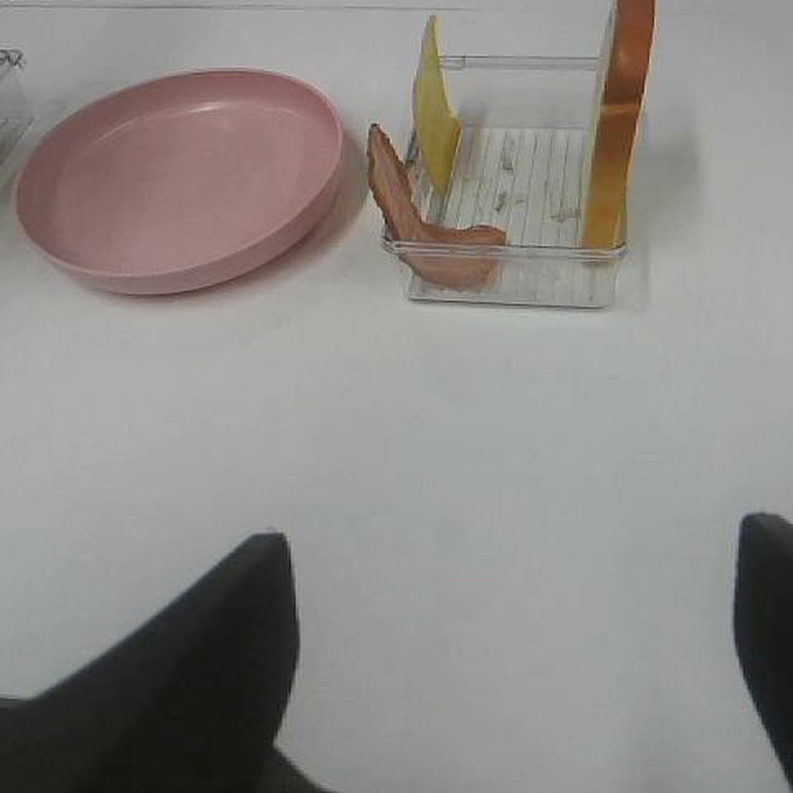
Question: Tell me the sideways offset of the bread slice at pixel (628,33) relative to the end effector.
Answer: Right 70 millimetres.

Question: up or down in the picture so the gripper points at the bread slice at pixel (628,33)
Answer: Up.

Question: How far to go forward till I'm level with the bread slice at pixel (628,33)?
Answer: 344 millimetres.

